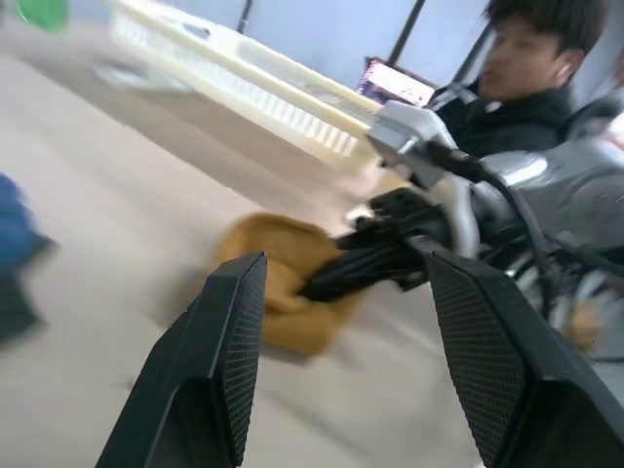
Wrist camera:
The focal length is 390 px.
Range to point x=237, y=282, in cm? I'd say 7.7cm.
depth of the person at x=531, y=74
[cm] Maybe 84.1cm.
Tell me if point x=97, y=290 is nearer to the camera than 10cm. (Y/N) N
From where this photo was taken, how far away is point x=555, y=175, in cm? Around 24.0cm.
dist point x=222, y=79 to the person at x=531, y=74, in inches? They're about 30.9in apart.
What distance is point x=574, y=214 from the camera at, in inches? It's roughly 9.4in from the lens.
